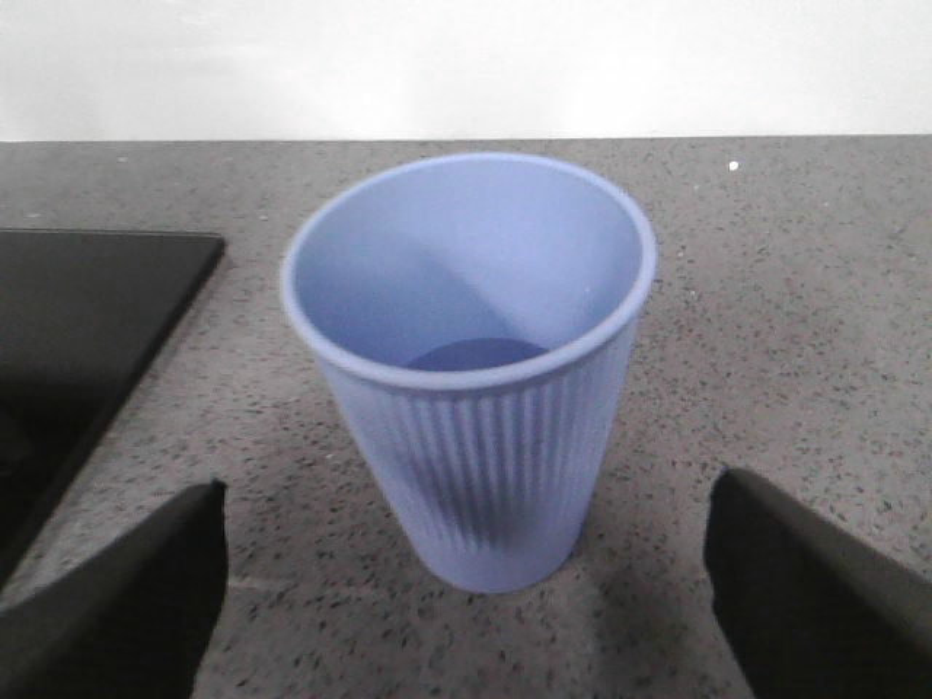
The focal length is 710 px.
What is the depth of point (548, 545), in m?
0.194
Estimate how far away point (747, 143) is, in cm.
38.2
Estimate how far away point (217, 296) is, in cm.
33.0
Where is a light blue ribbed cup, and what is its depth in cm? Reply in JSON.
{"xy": [457, 265], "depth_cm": 19.8}
